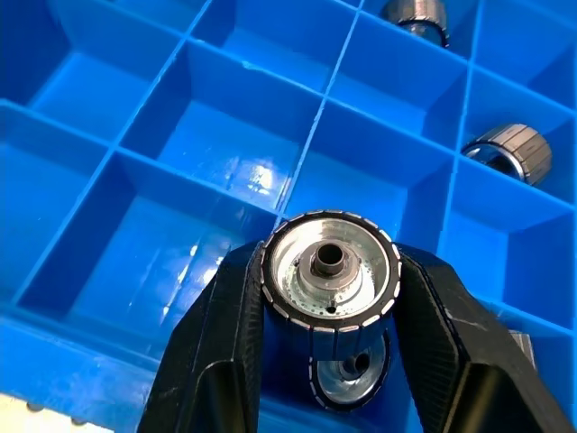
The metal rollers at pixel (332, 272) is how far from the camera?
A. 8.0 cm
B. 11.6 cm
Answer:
A
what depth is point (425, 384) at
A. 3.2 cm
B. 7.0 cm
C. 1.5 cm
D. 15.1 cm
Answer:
B
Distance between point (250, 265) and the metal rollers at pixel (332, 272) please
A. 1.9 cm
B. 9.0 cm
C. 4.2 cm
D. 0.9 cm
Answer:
A
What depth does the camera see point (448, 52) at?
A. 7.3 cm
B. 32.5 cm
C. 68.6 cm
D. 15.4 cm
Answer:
D
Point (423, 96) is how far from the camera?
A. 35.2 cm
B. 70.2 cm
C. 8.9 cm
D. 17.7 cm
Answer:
D
